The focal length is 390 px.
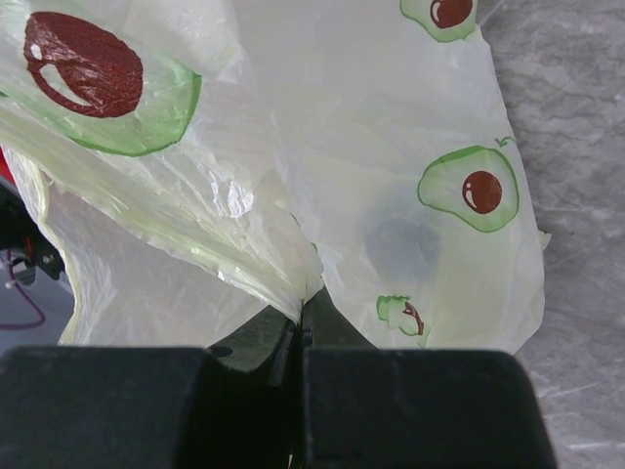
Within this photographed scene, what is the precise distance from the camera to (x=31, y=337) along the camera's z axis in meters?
0.59

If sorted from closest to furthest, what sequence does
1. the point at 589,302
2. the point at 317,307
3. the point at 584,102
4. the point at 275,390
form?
the point at 275,390 < the point at 317,307 < the point at 584,102 < the point at 589,302

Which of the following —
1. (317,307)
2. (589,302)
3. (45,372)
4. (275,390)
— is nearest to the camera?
(45,372)

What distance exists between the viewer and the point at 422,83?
247mm

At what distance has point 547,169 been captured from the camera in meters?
0.24

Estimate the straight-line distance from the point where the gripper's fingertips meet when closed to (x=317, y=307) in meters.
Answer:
0.04

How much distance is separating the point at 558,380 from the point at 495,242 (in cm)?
11.6

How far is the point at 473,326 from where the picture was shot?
0.24 metres

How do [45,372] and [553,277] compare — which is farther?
[553,277]

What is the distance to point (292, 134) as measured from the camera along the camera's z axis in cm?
25.5

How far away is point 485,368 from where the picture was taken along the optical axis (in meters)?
0.03

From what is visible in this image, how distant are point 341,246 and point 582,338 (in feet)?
0.57

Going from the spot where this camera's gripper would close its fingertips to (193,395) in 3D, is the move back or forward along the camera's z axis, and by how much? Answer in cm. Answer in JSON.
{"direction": "back", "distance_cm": 11.6}

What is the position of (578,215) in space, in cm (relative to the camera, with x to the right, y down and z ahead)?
(16.2, -1.1, 23.8)

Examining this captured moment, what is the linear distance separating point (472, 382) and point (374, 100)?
0.24 metres

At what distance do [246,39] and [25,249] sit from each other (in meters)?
0.46

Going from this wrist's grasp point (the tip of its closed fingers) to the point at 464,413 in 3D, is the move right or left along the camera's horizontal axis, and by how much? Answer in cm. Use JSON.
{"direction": "right", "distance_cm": 1.7}

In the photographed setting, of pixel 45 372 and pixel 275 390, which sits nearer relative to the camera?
pixel 45 372

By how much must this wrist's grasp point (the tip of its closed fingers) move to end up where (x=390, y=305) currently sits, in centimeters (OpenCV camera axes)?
(5.1, 2.9, 10.0)

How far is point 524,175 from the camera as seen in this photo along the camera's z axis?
23.9 centimetres

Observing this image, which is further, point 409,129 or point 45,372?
point 409,129

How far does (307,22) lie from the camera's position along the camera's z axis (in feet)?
0.81

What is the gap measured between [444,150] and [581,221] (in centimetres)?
9.6

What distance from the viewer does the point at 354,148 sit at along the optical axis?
0.841ft

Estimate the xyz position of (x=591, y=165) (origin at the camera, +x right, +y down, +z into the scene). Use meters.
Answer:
(0.163, -0.040, 0.229)

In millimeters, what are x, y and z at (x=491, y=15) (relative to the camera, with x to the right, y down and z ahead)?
(104, -132, 230)
